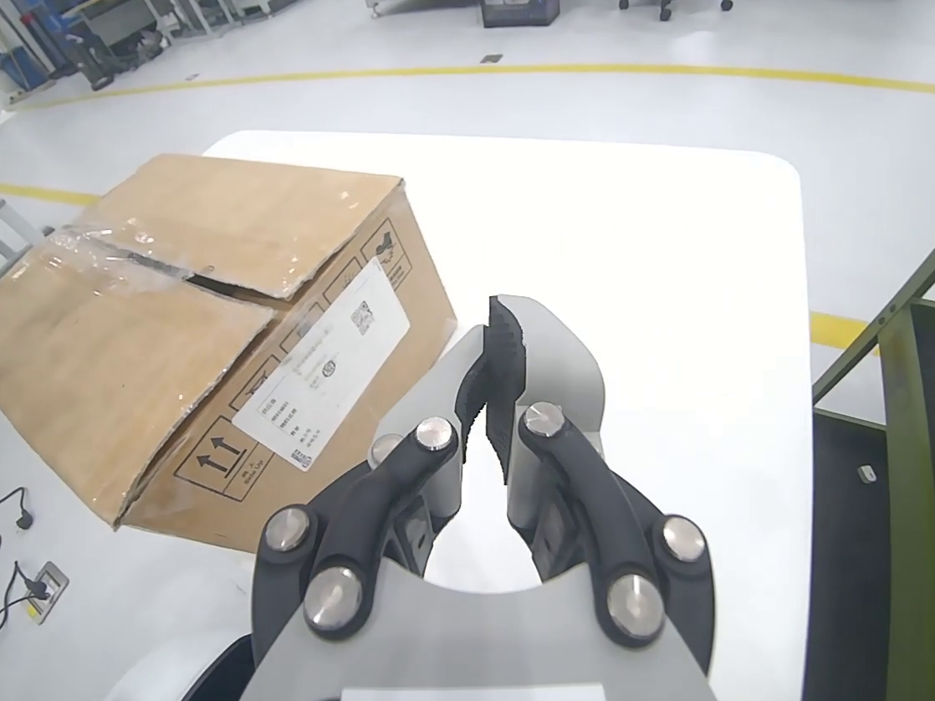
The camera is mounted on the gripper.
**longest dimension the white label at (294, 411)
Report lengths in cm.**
13 centimeters

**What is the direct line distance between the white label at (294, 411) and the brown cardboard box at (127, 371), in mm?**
88 millimeters

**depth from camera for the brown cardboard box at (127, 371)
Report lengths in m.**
0.21 meters

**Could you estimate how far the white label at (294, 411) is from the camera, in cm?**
24 centimeters

